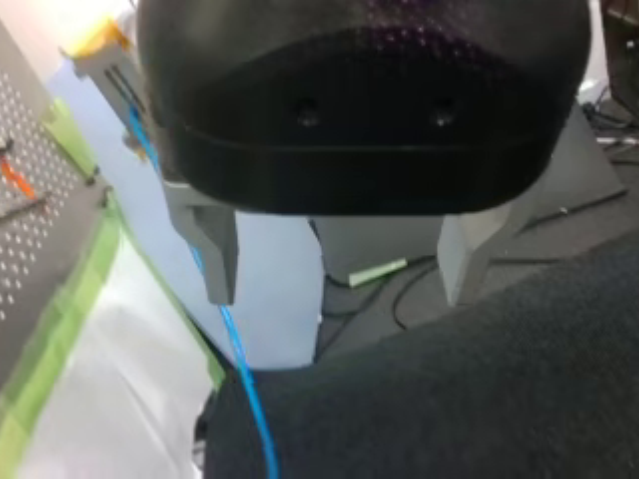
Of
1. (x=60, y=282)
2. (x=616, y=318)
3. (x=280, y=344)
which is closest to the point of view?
(x=60, y=282)

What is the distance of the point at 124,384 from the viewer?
1.989ft

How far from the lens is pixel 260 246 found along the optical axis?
3.573 ft

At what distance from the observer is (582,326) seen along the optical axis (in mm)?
745

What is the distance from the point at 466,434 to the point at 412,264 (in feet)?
1.93

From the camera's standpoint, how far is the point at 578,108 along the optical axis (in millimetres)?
1279

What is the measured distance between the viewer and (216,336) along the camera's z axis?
2.913ft

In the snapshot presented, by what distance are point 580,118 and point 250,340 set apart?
0.81 meters

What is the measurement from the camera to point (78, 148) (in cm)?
66.7

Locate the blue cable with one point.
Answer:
[252,398]

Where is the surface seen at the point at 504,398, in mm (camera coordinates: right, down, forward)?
(214, 184, 709)

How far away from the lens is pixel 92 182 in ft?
2.25

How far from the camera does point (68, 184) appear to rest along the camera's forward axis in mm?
630

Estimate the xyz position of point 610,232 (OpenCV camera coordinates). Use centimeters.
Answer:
(52.9, -1.2, 113.4)

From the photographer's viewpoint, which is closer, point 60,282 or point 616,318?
point 60,282

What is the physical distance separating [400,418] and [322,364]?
180mm

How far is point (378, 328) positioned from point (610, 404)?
1.700 feet

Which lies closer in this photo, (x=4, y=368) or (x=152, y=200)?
(x=4, y=368)
